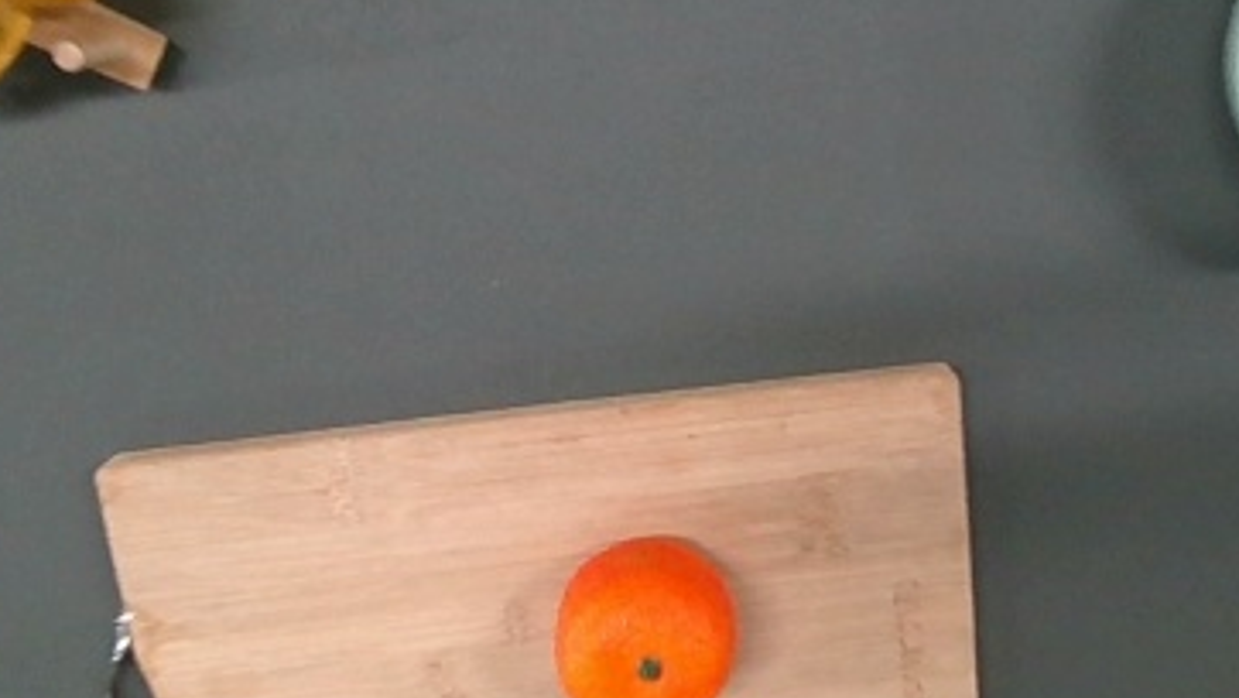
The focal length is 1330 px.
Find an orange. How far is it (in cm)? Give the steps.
Pixel: (641, 621)
Opposite edges: (556, 636), (734, 636)
Size in the image = 734 - 556 = 178 px
Real size ≈ 6.4 cm
Depth = focal length * real size / size in the image = 1330 * 6.4 / 178 = 47.8 cm
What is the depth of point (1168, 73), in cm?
50.0
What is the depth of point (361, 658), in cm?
52.4
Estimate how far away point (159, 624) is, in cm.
51.4
